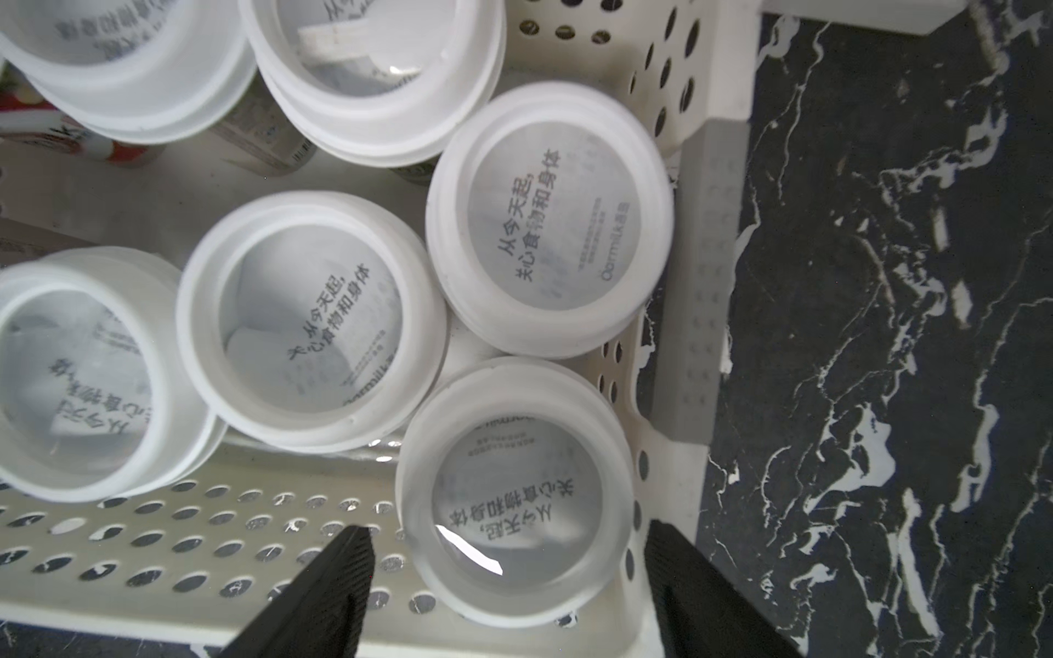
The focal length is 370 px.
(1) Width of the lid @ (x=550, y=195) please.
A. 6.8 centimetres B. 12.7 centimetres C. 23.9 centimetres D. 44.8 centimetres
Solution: A. 6.8 centimetres
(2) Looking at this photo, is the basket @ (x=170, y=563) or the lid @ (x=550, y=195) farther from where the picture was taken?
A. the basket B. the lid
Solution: A. the basket
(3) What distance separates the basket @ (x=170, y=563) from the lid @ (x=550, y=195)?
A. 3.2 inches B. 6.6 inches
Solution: B. 6.6 inches
